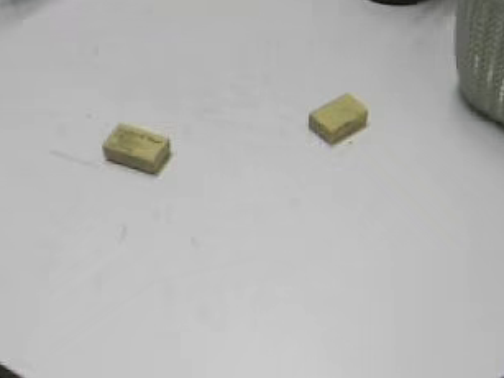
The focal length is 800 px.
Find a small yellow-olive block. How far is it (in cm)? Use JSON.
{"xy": [137, 148], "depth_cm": 45.9}
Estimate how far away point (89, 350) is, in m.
0.388
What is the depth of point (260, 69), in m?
0.529
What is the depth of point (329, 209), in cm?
46.0
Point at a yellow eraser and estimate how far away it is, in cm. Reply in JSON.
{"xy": [337, 120], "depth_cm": 49.2}
